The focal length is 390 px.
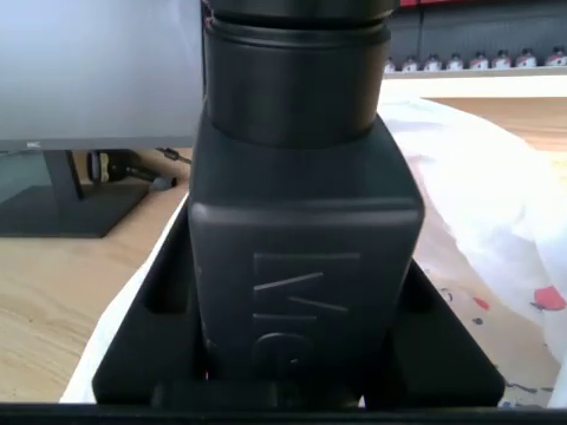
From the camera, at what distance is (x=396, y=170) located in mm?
64

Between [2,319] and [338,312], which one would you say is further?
[2,319]

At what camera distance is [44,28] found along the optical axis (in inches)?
19.76

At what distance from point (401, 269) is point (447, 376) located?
0.023m

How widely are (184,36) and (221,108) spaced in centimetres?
48.6

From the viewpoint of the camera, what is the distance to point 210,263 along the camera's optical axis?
0.060 m

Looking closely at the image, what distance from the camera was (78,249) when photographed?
1.641 feet

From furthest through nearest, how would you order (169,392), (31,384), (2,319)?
1. (2,319)
2. (31,384)
3. (169,392)

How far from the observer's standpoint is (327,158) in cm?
6.5

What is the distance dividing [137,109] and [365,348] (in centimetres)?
50.4

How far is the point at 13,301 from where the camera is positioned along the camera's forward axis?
1.309 ft

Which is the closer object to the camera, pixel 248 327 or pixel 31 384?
pixel 248 327

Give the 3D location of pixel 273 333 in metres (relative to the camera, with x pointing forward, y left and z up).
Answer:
(0.070, 0.002, -0.022)

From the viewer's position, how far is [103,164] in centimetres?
66.9

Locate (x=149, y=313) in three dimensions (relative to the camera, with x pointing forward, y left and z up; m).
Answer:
(0.076, 0.027, -0.021)

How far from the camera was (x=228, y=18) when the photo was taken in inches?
2.27

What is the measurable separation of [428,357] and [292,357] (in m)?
0.025

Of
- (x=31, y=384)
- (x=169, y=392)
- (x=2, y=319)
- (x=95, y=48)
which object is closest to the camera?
(x=169, y=392)

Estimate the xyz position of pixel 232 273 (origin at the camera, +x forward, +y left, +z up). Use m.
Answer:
(0.061, 0.008, -0.010)

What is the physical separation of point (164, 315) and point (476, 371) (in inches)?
2.32

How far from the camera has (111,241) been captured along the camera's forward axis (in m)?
0.519

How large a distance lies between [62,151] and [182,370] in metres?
0.570

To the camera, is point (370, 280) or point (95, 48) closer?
point (370, 280)
